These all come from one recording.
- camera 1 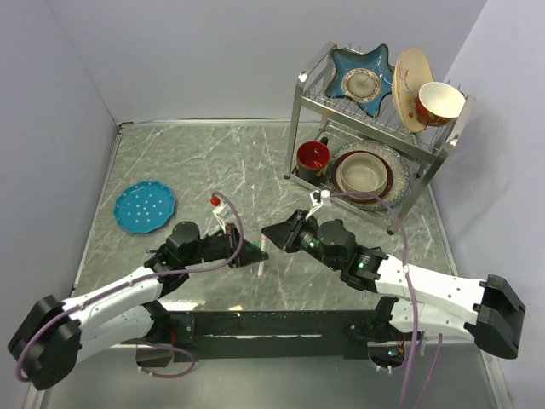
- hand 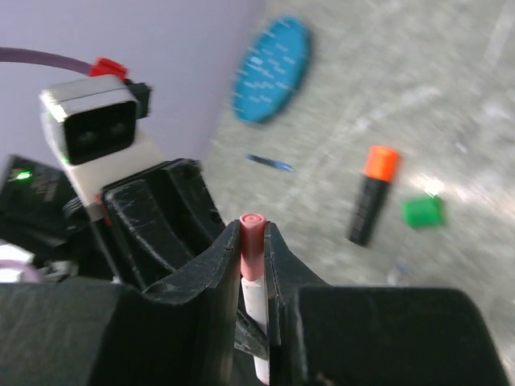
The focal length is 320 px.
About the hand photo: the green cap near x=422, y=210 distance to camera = 28.7 centimeters.
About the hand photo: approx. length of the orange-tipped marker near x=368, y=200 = 10.6 centimeters.
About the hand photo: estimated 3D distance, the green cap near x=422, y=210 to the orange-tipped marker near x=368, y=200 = 5.8 centimeters.
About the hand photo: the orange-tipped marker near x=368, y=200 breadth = 2.7 centimeters.
